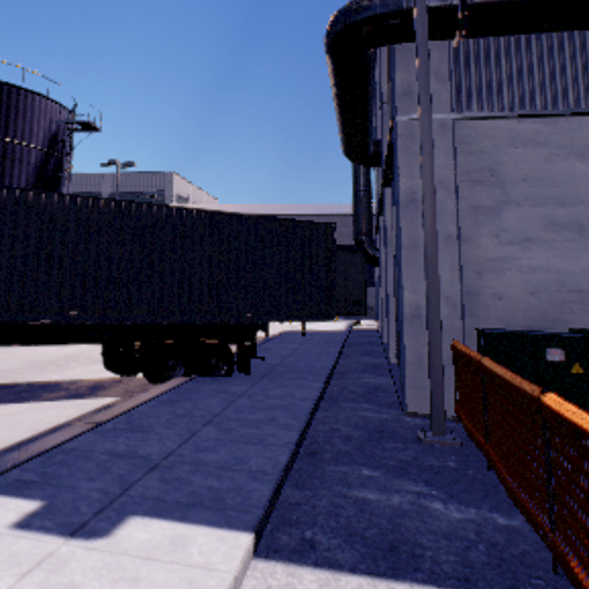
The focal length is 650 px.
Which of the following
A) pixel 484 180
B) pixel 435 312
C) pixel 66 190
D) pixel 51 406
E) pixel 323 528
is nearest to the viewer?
pixel 323 528

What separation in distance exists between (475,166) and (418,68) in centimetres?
257

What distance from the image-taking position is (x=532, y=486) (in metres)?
6.54

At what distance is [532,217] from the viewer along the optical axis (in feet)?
39.5

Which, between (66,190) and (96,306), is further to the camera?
(66,190)

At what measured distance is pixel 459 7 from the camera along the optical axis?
10.5 metres

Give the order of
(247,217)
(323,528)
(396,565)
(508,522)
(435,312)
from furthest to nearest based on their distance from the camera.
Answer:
1. (247,217)
2. (435,312)
3. (508,522)
4. (323,528)
5. (396,565)

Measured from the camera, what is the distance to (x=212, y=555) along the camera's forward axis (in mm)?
5015

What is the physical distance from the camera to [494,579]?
561 cm

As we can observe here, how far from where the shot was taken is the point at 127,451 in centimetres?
759

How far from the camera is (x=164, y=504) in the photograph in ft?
19.6

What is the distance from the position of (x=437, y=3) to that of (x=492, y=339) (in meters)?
5.33

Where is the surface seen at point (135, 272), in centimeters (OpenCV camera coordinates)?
(-323, -48, 1295)

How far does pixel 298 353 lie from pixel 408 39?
37.3 ft

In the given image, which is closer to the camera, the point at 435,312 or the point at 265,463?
the point at 265,463

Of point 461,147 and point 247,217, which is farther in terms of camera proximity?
point 247,217

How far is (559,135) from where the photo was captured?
11970 mm

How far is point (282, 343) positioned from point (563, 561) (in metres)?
18.8

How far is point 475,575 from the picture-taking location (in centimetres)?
564

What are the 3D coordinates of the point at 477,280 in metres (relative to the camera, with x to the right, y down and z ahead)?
(2.96, -0.40, 12.14)

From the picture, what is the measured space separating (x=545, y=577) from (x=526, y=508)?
844mm

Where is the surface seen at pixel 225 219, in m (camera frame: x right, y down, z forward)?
(-1.59, -1.73, 14.48)

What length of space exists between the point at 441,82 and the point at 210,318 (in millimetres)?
6588
